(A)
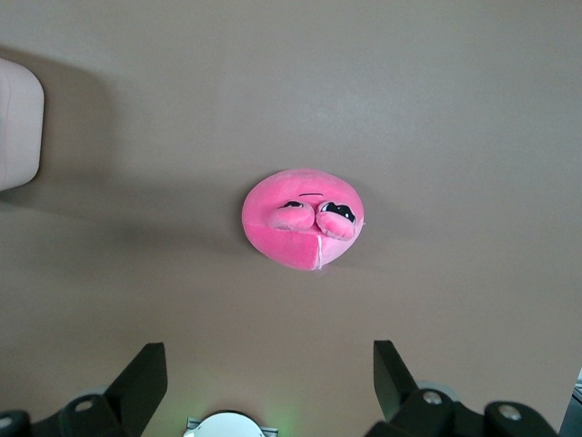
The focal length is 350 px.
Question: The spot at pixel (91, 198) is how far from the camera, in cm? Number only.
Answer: 61.7

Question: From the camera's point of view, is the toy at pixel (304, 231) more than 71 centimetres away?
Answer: No

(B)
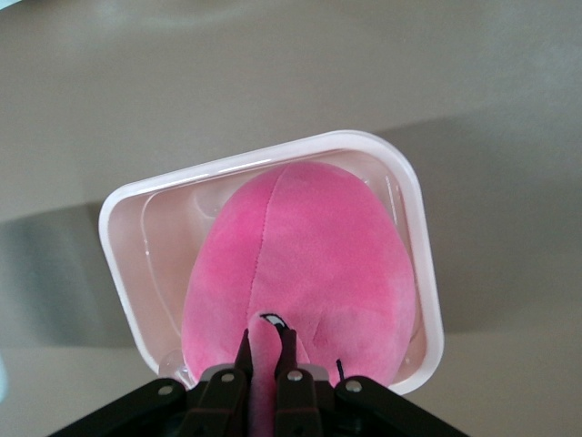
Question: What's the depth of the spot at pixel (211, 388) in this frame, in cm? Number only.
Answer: 11.2

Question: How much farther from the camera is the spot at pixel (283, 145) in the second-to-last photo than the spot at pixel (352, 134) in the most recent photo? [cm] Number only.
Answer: 33.8

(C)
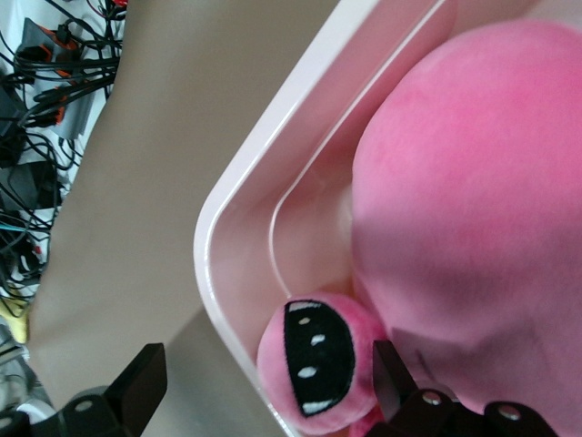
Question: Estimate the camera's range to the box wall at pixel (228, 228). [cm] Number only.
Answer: 17.7

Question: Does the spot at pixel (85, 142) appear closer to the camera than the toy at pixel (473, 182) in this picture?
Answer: No

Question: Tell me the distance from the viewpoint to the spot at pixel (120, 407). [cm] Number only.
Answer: 11.3

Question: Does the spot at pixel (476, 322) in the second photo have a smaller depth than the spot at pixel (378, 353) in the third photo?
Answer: No

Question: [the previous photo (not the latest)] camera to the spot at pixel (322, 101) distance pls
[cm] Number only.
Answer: 40.4

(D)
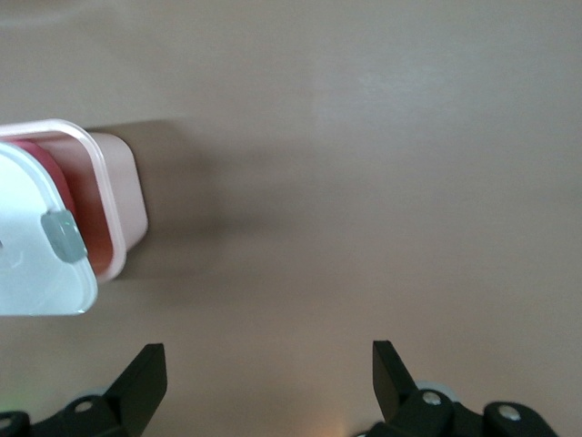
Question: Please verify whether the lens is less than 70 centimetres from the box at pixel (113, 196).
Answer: Yes

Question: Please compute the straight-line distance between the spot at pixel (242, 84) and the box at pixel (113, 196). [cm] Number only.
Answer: 26.2

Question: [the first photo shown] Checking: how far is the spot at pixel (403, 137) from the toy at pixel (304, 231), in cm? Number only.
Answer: 26.7

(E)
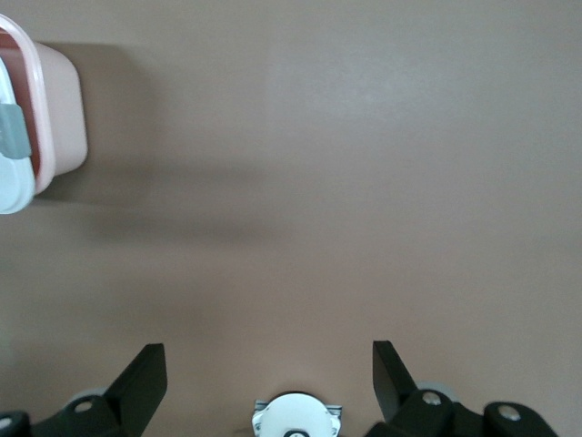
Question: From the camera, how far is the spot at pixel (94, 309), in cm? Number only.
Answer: 70.2

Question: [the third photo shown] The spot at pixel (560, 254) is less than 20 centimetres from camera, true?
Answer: Yes

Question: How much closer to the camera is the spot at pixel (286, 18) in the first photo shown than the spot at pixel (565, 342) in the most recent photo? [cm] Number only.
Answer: 14.0

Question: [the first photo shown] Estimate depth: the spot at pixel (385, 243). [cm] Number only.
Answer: 64.0

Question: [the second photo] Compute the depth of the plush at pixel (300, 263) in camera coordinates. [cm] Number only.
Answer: 18.1

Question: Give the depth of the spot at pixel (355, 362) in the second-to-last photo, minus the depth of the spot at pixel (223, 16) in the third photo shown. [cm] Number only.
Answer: 37.6

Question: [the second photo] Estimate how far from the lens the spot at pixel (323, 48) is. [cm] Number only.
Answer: 38.9

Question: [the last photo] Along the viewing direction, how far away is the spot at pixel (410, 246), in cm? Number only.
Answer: 65.2

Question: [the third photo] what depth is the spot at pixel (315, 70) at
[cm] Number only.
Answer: 12.3

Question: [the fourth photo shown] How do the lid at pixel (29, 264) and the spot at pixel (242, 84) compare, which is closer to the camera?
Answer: lid at pixel (29, 264)

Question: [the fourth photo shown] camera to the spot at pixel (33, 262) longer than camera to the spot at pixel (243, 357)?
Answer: No

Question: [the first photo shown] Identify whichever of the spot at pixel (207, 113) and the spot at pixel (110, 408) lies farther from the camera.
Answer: spot at pixel (207, 113)

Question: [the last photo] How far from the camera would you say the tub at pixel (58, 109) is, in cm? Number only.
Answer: 50.3

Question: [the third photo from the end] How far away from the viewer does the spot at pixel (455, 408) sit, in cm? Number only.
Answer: 10.1

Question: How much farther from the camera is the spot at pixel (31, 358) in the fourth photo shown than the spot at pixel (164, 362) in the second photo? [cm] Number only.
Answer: 34.1

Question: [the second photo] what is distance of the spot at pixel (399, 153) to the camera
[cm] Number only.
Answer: 25.8

